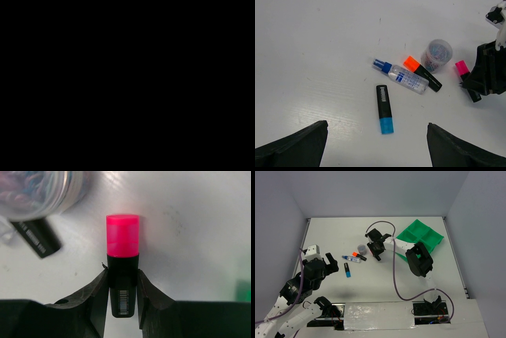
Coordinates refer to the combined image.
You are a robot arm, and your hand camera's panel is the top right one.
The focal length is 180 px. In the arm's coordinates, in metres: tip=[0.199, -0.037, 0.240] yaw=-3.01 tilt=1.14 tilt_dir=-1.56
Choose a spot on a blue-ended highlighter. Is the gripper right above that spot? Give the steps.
Blue-ended highlighter: pixel (384, 108)
Going straight down, the gripper lands at: (353, 140)
Error right in the image ~ 0.060 m
Error up in the image ~ 0.065 m
Image right, in the arm's axes = (cos(yaw), sin(yaw)) = (cos(-3.01), sin(-3.01)) = (-0.991, -0.131)
Image up, in the arm's axes = (-sin(yaw), cos(yaw)) = (0.131, -0.991)
Move = error right * image right + error up * image up = 0.060 * (-0.991, -0.131) + 0.065 * (0.131, -0.991) = (-0.051, -0.072) m
New position = tip + move = (0.199, -0.037) + (-0.051, -0.072) = (0.148, -0.109) m
Distance to move = sqrt((-0.051)**2 + (-0.072)**2) = 0.088 m
Lined up (within 0.02 m)? 0.088 >= 0.02, so no
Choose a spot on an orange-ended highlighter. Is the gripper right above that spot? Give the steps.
Orange-ended highlighter: pixel (422, 72)
Going straight down, the gripper lands at: (353, 140)
Error right in the image ~ 0.148 m
Error up in the image ~ 0.154 m
Image right, in the arm's axes = (cos(yaw), sin(yaw)) = (cos(-3.01), sin(-3.01)) = (-0.991, -0.131)
Image up, in the arm's axes = (-sin(yaw), cos(yaw)) = (0.131, -0.991)
Move = error right * image right + error up * image up = 0.148 * (-0.991, -0.131) + 0.154 * (0.131, -0.991) = (-0.126, -0.172) m
New position = tip + move = (0.199, -0.037) + (-0.126, -0.172) = (0.073, -0.209) m
Distance to move = sqrt((-0.126)**2 + (-0.172)**2) = 0.213 m
Lined up (within 0.02 m)? 0.213 >= 0.02, so no
